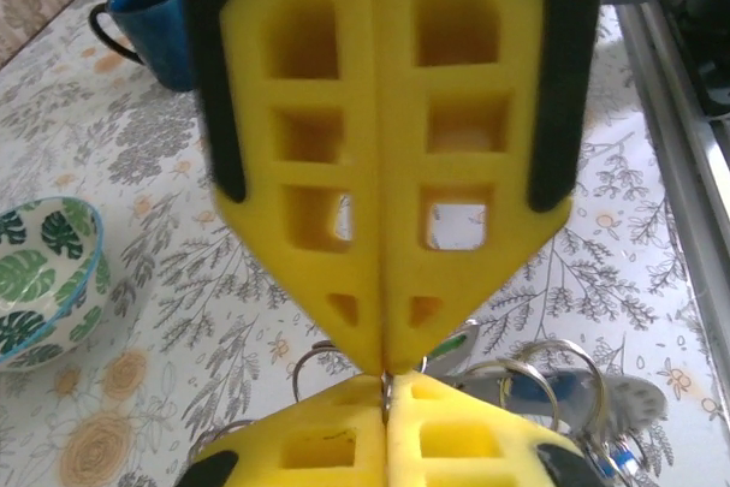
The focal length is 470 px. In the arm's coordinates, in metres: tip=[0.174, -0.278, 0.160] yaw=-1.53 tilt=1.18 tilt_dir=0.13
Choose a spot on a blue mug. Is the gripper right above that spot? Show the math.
Blue mug: at (146, 22)
Where the gripper would land: (387, 395)
Error right in the picture ≈ -0.216 m
Error up in the picture ≈ 0.355 m
Picture right, in the arm's axes = (cos(yaw), sin(yaw)) = (cos(-1.53), sin(-1.53)) = (0.041, -0.999)
Picture up, in the arm's axes = (-sin(yaw), cos(yaw)) = (0.999, 0.041)
Move = error right · picture right + error up · picture up = -0.216 · (0.041, -0.999) + 0.355 · (0.999, 0.041) = (0.346, 0.230) m
Goal = tip + move = (0.174, -0.278) + (0.346, 0.230) = (0.520, -0.048) m
Length of the move = √(0.346² + 0.230²) = 0.415 m
Lined up (within 0.02 m)? 0.415 ≥ 0.02, so no
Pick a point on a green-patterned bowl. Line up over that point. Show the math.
Green-patterned bowl: at (49, 271)
Where the gripper would land: (387, 395)
Error right in the picture ≈ -0.262 m
Error up in the picture ≈ 0.151 m
Picture right, in the arm's axes = (cos(yaw), sin(yaw)) = (cos(-1.53), sin(-1.53)) = (0.041, -0.999)
Picture up, in the arm's axes = (-sin(yaw), cos(yaw)) = (0.999, 0.041)
Move = error right · picture right + error up · picture up = -0.262 · (0.041, -0.999) + 0.151 · (0.999, 0.041) = (0.140, 0.268) m
Goal = tip + move = (0.174, -0.278) + (0.140, 0.268) = (0.314, -0.010) m
Length of the move = √(0.140² + 0.268²) = 0.302 m
Already lined up (within 0.02 m)? 0.302 ≥ 0.02, so no
